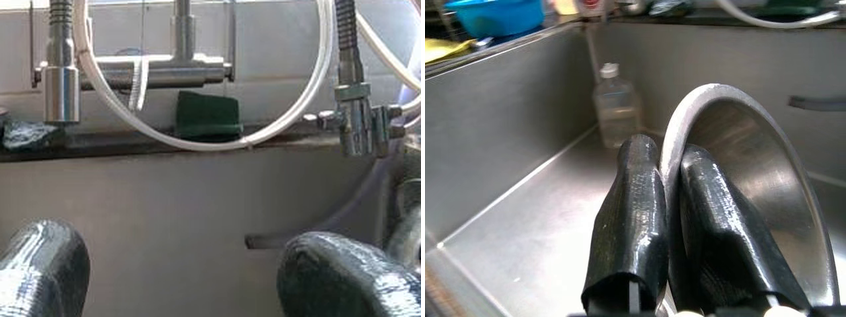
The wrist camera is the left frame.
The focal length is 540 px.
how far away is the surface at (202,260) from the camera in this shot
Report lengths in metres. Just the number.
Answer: 0.526
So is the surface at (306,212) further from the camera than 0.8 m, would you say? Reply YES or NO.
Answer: NO
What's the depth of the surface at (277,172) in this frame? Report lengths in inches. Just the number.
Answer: 20.5
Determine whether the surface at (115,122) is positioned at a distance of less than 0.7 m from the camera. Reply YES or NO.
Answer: YES
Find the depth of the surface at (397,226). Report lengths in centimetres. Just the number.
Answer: 51.0
